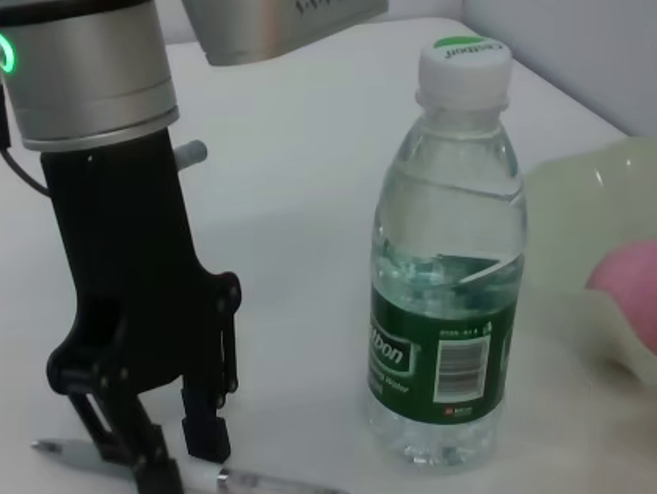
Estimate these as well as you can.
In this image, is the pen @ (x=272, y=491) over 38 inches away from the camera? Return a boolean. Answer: False
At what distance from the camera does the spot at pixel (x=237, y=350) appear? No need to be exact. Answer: 19 inches.
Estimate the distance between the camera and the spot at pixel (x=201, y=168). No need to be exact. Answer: 26 inches.
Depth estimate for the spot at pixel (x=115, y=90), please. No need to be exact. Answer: 12 inches.
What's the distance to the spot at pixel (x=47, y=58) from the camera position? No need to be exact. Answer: 12 inches.
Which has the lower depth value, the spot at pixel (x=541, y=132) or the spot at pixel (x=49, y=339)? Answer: The spot at pixel (x=49, y=339).
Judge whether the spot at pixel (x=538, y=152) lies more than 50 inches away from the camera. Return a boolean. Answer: False
